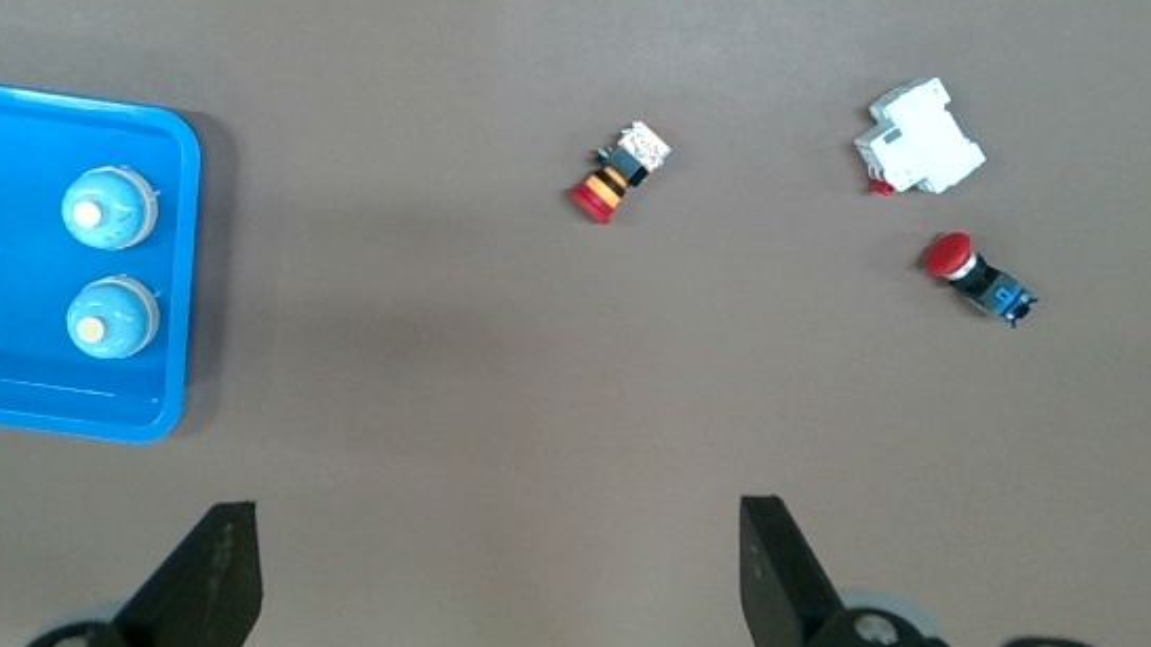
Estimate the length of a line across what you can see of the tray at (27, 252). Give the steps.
Actual size ≈ 26.1 cm
Endpoints: (14, 426), (40, 94)
Size in pixels = sqrt((40 - 14)^2 + (426 - 94)^2) = 333 px
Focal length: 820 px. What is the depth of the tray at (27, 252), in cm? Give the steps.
Distance = focal length * actual size / size in pixels = 820 * 26.1 / 333 = 64.3 cm
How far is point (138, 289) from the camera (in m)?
0.63
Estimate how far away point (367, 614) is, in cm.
68.7
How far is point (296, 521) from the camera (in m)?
0.68
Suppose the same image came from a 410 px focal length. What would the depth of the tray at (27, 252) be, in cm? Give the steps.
Distance = focal length * actual size / size in pixels = 410 * 26.1 / 333 = 32.1 cm
